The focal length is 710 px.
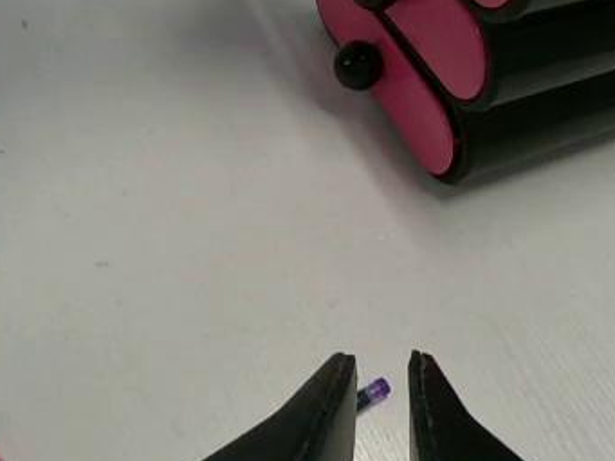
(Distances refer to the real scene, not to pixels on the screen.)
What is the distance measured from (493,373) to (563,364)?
1.63 inches

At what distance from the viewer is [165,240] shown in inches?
15.90

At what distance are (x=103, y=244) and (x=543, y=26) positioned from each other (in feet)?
0.85

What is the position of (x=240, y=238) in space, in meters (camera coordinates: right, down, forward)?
(-0.036, 0.005, 0.408)

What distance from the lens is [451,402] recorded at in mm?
109

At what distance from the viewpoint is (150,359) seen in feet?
1.18

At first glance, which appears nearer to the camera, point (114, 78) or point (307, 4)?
point (114, 78)

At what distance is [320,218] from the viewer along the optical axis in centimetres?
41.9

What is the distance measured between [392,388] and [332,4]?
10.59 inches

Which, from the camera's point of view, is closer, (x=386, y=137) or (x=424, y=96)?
(x=424, y=96)

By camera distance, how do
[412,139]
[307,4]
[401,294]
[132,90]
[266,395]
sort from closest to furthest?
[266,395], [401,294], [412,139], [132,90], [307,4]

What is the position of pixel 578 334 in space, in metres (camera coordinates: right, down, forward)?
(0.153, 0.058, 0.380)

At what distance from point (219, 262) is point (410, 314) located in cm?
10.8

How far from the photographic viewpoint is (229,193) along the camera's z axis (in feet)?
1.40

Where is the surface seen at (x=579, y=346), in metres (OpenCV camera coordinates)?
(0.152, 0.065, 0.375)

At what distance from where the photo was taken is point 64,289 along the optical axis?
38.2 cm

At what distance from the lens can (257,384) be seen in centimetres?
35.4

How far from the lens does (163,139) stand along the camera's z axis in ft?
1.47

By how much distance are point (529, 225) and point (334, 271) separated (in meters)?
0.13

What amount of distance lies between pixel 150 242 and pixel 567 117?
0.26 meters

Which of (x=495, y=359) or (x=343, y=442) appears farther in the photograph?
(x=495, y=359)

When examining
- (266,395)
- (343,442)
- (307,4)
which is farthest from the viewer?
(307,4)

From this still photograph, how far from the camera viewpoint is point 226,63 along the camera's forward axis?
0.49 m
